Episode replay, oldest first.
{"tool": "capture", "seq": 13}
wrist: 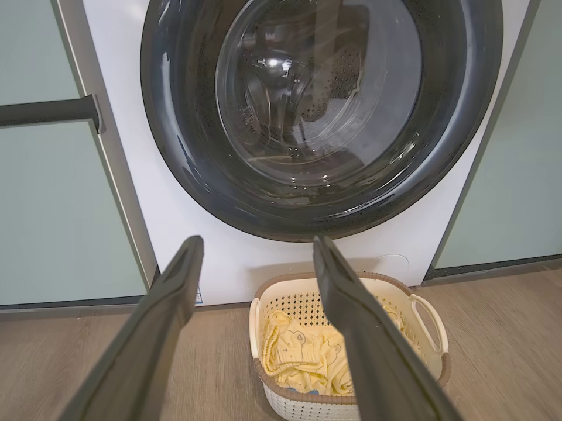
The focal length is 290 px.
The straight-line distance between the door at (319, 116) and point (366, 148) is 96 millimetres.
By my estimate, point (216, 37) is 364 millimetres from the camera.
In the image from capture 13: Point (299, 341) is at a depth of 524 millimetres.
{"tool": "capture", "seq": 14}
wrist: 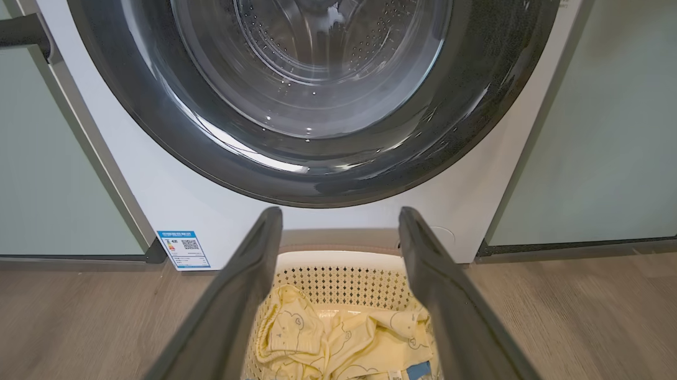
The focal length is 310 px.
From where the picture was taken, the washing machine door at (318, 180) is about 424 millimetres away.
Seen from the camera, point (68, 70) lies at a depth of 362 millimetres.
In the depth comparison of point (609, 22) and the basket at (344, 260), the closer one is point (609, 22).
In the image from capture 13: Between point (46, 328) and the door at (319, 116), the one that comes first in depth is the door at (319, 116).
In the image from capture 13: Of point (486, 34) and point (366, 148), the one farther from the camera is point (366, 148).
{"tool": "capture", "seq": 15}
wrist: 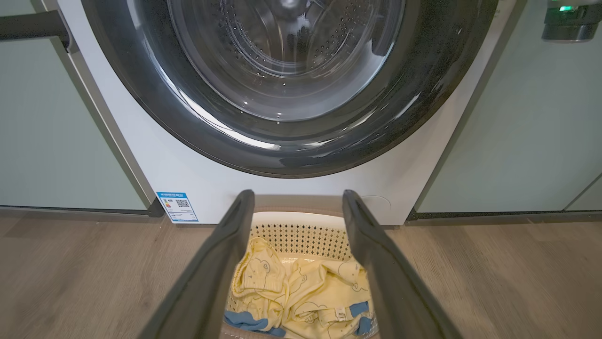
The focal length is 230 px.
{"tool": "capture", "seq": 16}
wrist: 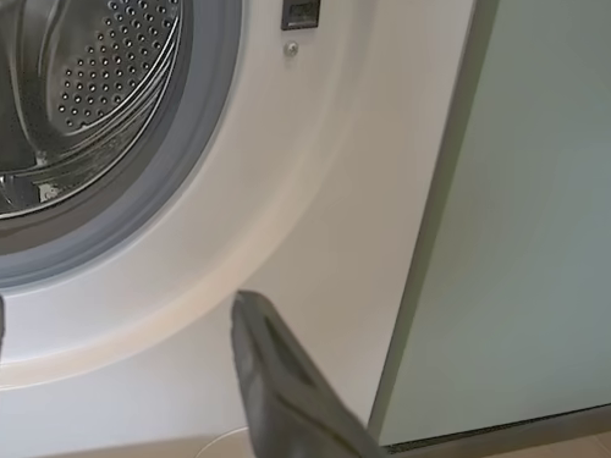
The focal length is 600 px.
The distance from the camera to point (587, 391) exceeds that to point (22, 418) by 239 millimetres.
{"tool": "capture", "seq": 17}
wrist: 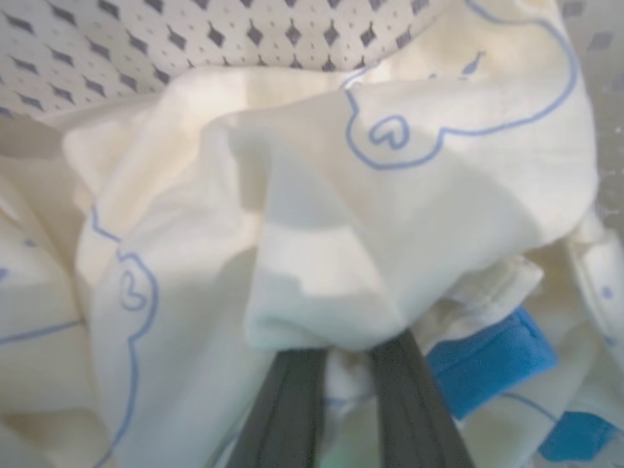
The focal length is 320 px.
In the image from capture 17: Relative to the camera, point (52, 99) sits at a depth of 124 millimetres.
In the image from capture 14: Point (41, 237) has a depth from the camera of 558 millimetres.
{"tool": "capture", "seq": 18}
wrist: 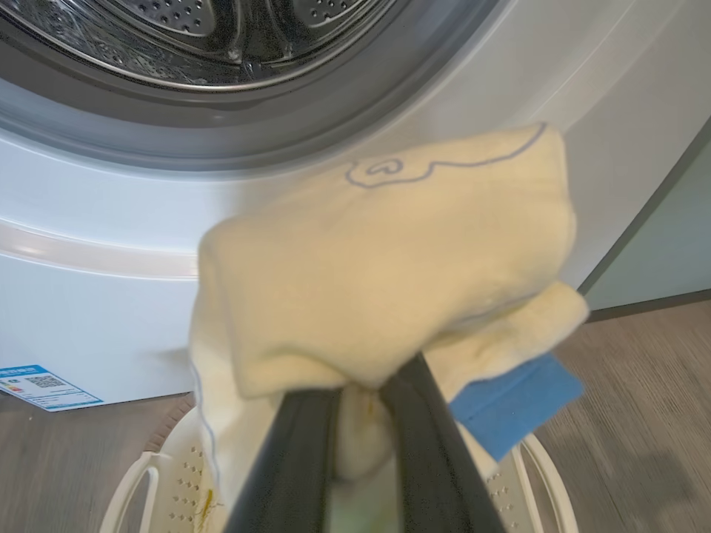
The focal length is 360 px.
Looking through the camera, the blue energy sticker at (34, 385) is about 376 millimetres away.
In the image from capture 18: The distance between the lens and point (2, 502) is 405 millimetres.
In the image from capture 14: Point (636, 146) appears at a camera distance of 440 millimetres.
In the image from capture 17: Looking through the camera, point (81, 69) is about 114 millimetres away.
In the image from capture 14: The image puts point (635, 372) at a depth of 481 millimetres.
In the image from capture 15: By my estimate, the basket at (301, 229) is 508 millimetres from the camera.
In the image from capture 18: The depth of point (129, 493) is 267 millimetres.
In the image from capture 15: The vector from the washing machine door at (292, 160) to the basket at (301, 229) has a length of 183 millimetres.
